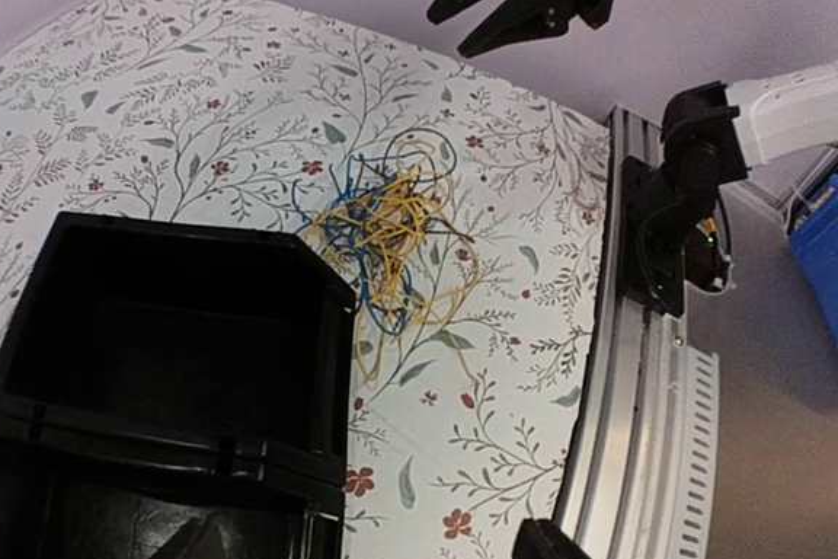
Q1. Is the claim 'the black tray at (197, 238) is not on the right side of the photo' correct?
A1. yes

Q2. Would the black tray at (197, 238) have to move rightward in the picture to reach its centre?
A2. yes

